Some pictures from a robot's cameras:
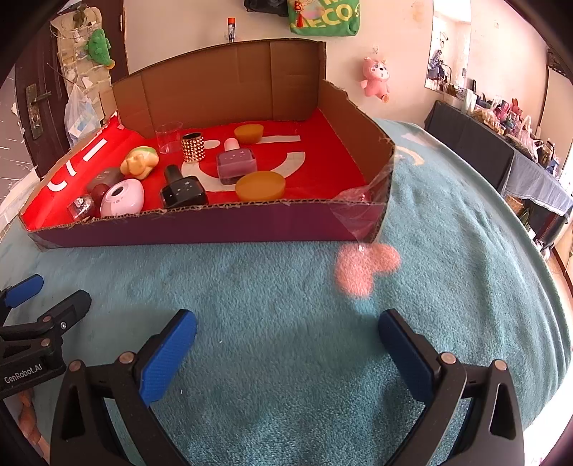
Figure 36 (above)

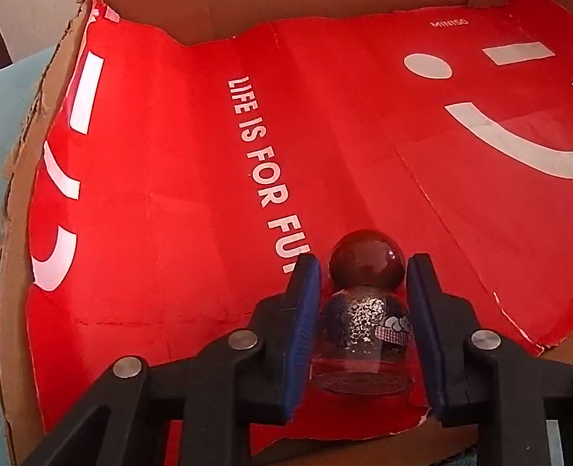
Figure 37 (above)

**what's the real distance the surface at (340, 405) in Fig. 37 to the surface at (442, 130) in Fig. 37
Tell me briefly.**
Approximately 13.9 centimetres.

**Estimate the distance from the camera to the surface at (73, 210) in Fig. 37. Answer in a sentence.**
It's about 12.9 centimetres away.

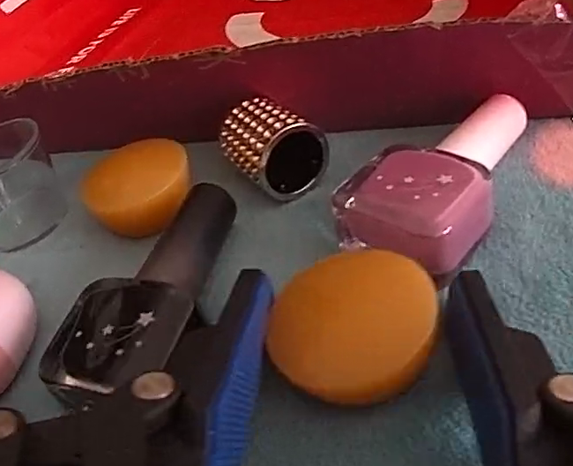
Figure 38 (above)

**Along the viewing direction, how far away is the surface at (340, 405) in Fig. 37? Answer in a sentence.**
Its depth is about 11.2 centimetres.

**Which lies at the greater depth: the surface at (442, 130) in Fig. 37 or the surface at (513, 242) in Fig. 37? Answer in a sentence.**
The surface at (442, 130) in Fig. 37 is further away.

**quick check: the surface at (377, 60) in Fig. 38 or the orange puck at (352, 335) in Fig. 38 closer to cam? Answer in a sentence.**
It's the orange puck at (352, 335) in Fig. 38.

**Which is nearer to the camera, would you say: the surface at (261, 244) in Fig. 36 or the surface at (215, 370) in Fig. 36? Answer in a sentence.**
The surface at (215, 370) in Fig. 36 is the nearer one.

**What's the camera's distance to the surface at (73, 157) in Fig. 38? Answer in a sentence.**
The depth is 22.2 centimetres.

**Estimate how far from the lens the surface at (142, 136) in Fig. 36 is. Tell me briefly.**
29.0 centimetres, roughly.

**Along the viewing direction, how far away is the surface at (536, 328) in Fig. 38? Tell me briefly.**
Close to 11.1 centimetres.

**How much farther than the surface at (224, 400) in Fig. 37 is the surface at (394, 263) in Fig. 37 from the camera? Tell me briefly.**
About 4.8 centimetres further away.

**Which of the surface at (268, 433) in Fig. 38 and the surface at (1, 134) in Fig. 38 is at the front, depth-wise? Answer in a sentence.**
The surface at (268, 433) in Fig. 38 is closer to the camera.

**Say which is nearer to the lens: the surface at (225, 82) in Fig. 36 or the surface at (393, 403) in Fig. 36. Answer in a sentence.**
The surface at (393, 403) in Fig. 36 sits closer.

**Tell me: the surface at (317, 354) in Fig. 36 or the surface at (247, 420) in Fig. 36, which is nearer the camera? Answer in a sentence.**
It's the surface at (247, 420) in Fig. 36.

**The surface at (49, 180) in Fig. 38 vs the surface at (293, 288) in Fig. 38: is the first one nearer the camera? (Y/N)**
N

